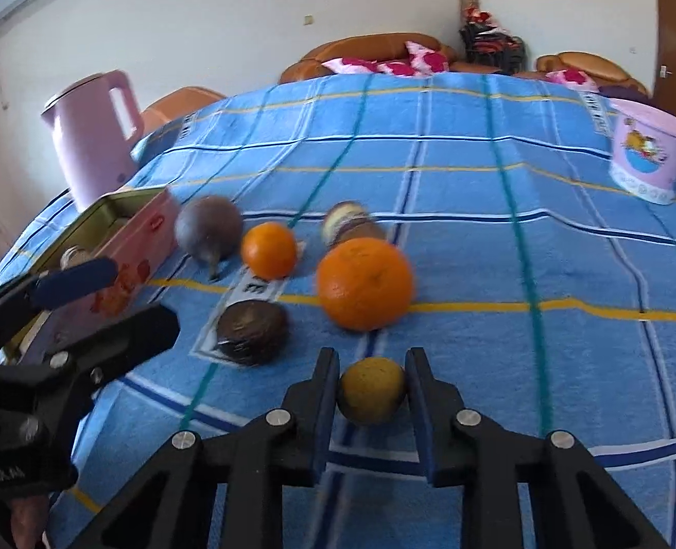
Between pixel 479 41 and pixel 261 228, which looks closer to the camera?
pixel 261 228

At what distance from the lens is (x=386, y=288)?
133mm

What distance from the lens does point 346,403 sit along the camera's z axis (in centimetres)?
10.5

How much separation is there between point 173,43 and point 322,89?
2191 millimetres

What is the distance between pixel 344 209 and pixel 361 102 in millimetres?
253

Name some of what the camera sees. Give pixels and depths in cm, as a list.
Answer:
- big orange (364, 284): 13.4 cm

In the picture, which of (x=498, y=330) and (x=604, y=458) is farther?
(x=498, y=330)

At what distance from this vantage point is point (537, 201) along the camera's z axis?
0.622ft

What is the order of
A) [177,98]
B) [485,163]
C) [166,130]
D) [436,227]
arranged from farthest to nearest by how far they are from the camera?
[177,98] → [166,130] → [485,163] → [436,227]

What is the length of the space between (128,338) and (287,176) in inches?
9.37

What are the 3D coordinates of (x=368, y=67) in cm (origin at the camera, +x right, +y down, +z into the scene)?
(19.4, -155.0, 199.6)

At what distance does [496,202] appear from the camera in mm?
203

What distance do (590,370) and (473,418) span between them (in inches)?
3.20

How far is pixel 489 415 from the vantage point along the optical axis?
10.5cm

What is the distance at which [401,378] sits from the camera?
106mm

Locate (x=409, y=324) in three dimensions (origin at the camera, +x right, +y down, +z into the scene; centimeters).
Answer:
(3.4, 2.4, 14.8)

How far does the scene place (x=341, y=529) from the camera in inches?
3.43

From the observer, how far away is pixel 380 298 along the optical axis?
13.3 cm
